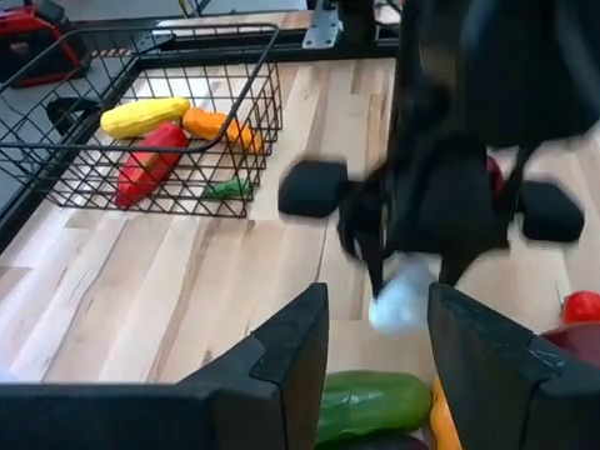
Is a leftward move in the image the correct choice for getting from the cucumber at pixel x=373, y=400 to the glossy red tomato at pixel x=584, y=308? no
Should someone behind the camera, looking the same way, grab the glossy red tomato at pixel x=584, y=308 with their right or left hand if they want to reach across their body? left
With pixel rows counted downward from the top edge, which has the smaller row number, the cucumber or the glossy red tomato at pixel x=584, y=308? the glossy red tomato
